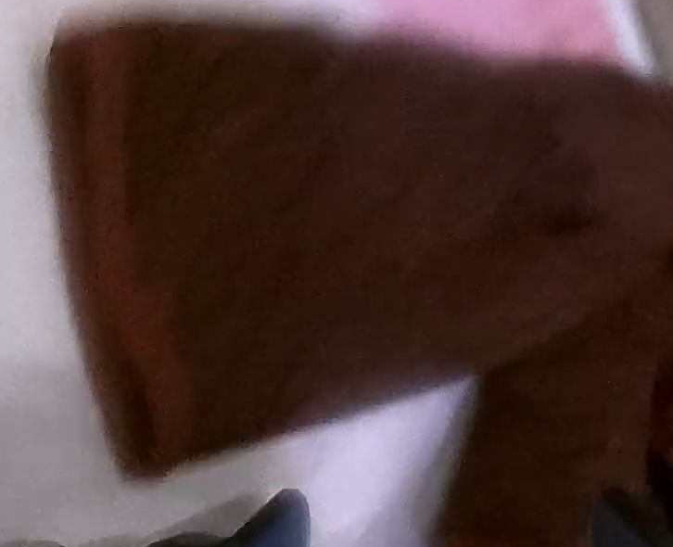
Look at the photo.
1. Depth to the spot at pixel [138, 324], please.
141 mm
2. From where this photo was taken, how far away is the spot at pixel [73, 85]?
134 mm
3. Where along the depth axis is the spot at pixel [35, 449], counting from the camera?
120 mm
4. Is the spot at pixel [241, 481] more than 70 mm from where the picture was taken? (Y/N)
Y
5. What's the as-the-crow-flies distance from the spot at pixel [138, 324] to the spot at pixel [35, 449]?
34 mm
